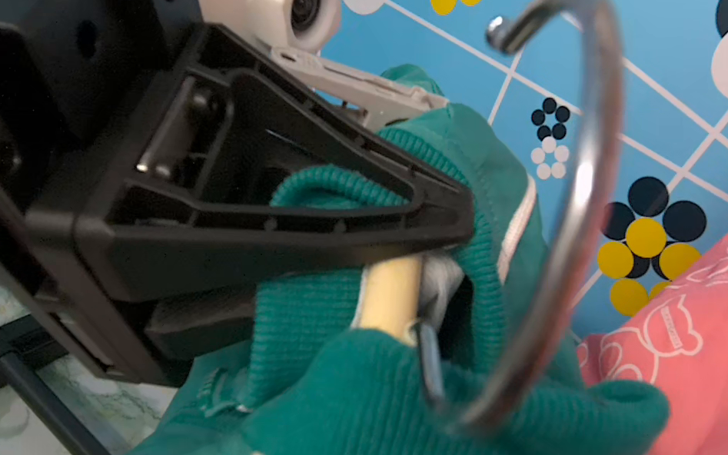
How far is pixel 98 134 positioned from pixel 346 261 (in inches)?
2.27

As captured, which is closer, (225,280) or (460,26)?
(225,280)

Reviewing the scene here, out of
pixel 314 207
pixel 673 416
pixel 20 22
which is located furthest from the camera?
pixel 673 416

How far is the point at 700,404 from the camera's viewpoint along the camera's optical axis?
0.759 ft

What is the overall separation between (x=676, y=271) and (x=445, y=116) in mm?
391

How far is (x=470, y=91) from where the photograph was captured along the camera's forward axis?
54.7 cm

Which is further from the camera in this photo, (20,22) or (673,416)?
(673,416)

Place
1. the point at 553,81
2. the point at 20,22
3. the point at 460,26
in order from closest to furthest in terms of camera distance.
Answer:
the point at 20,22 → the point at 553,81 → the point at 460,26

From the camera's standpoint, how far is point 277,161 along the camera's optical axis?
0.14m

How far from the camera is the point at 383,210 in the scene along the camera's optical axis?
116 mm

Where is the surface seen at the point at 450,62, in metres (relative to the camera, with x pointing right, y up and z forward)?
(0.095, 0.165, 0.557)

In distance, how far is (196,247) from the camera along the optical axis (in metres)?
0.10

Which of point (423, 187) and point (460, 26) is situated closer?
point (423, 187)

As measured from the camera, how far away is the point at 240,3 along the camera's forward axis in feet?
0.57

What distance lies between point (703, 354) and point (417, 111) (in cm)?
19.1

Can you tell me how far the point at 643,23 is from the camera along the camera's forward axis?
42.4 centimetres

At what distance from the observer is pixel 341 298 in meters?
0.12

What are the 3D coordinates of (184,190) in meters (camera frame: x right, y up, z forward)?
(-0.036, 0.007, 0.107)

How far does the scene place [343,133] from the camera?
0.13 meters

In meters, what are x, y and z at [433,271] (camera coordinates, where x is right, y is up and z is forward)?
(0.017, -0.010, 0.118)

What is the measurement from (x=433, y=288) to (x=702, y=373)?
0.637 ft

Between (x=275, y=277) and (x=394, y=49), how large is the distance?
533 mm

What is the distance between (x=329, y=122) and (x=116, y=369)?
0.275 feet
